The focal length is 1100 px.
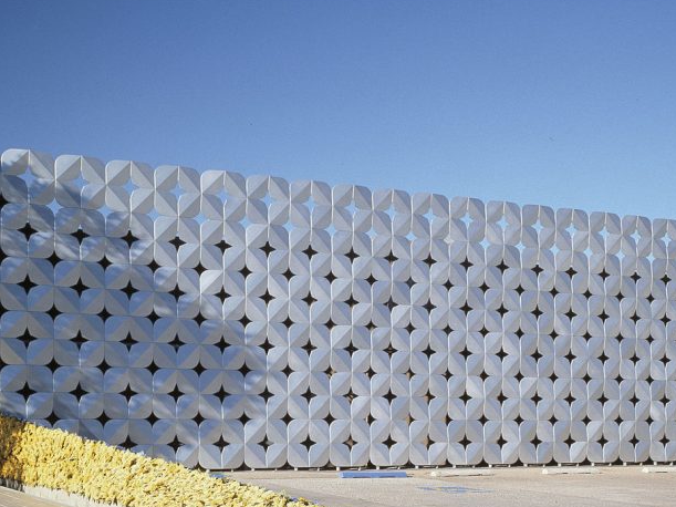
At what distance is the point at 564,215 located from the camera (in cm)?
3016

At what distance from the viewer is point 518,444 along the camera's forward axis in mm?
28456

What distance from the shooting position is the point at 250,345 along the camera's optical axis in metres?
24.9

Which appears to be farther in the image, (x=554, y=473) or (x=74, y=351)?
(x=554, y=473)

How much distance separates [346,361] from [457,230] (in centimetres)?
468

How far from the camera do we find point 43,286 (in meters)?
22.8

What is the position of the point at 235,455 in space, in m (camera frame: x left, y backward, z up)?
(2.30, -24.55, -4.49)

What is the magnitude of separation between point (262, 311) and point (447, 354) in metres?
5.19

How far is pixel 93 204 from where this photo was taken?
76.8ft

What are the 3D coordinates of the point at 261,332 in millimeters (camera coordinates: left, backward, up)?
(1739, -25024, -1795)

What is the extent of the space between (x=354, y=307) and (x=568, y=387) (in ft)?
22.6

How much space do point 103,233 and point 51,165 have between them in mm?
1793

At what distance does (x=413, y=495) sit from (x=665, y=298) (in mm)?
14243

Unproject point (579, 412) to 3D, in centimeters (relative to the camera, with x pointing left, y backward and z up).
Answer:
(-641, -2966, -423)

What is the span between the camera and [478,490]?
71.9 feet

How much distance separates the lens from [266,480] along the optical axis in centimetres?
2301

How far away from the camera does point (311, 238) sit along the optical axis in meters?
25.9

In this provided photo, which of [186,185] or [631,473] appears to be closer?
[186,185]

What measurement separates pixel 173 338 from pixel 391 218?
6.38 m

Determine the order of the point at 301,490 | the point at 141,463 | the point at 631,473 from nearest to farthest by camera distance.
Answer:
the point at 141,463, the point at 301,490, the point at 631,473

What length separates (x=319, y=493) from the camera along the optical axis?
65.9ft

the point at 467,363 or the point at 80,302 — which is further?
the point at 467,363

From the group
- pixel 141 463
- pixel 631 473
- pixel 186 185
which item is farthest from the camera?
pixel 631 473
